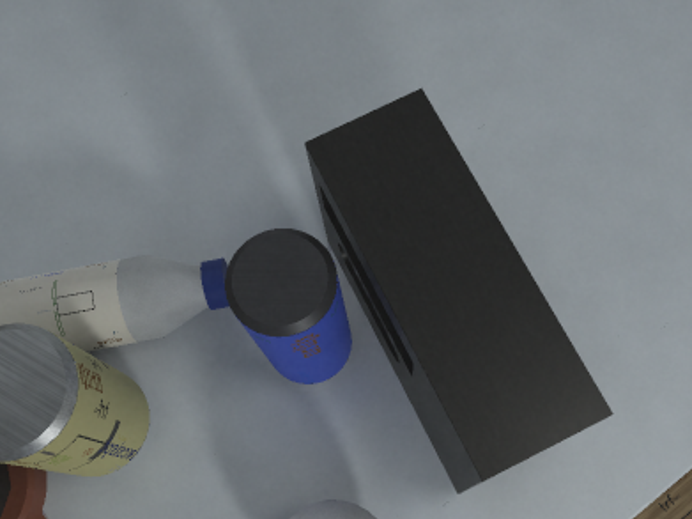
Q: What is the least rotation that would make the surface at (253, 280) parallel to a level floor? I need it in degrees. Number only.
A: 0
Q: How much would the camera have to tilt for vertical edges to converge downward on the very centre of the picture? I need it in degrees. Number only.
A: 19
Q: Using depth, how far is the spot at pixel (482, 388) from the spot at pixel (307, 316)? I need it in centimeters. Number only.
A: 8
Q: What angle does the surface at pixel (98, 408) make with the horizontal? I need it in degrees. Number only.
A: 90
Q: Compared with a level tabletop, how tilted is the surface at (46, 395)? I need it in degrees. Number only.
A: 0
